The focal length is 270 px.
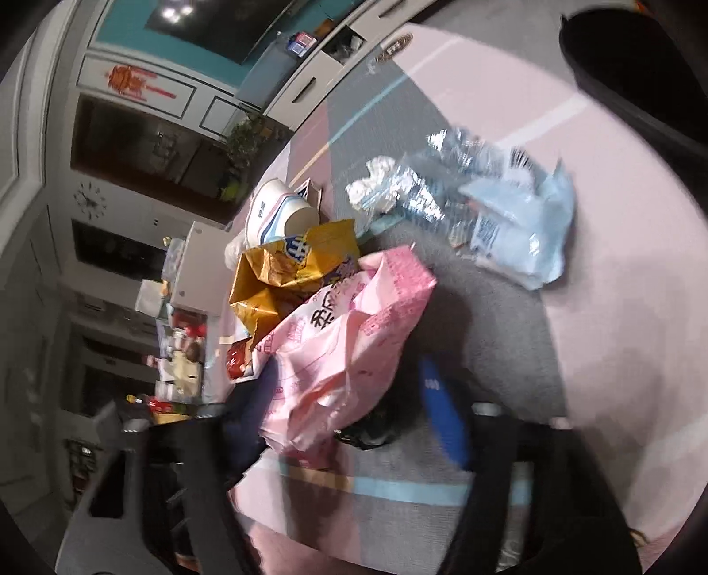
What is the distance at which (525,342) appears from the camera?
124mm

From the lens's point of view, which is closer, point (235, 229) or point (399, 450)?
point (399, 450)

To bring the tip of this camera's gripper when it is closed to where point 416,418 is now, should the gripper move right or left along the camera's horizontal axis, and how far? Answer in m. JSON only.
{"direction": "right", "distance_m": 0.042}

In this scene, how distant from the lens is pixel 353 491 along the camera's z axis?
0.18 m

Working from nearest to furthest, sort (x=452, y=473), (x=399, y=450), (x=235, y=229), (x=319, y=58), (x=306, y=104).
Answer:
(x=452, y=473), (x=399, y=450), (x=235, y=229), (x=319, y=58), (x=306, y=104)

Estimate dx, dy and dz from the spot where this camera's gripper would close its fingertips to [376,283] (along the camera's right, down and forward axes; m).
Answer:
(0.012, -0.039, 0.006)

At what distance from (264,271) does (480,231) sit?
13.2 centimetres

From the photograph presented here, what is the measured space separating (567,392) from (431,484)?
10.2cm

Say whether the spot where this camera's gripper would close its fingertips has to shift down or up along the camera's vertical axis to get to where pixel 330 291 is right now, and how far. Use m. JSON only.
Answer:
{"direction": "up", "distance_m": 0.034}

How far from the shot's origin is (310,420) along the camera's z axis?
0.415ft

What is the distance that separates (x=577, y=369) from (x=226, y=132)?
8.065 ft

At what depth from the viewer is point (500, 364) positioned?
132 millimetres

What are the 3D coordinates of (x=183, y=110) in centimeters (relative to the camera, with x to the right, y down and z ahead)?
(-134.6, -142.9, 153.6)

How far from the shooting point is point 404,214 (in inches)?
8.59

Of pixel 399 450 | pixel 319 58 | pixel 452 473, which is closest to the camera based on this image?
pixel 452 473

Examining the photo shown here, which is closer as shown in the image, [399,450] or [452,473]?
[452,473]

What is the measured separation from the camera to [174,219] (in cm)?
247.7

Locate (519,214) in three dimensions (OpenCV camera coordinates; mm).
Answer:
(78, -34, 106)

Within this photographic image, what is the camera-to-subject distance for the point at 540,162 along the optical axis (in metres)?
0.13

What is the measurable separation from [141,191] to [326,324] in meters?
3.06

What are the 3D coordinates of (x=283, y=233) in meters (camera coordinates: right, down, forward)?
(-0.071, -0.057, 0.280)

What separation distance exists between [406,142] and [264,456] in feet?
1.31

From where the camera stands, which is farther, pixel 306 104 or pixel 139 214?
pixel 139 214

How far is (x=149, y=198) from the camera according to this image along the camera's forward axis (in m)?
2.15

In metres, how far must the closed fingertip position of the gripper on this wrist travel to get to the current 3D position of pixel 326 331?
0.02

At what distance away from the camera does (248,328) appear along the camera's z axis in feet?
0.54

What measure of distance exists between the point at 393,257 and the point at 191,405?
0.76 metres
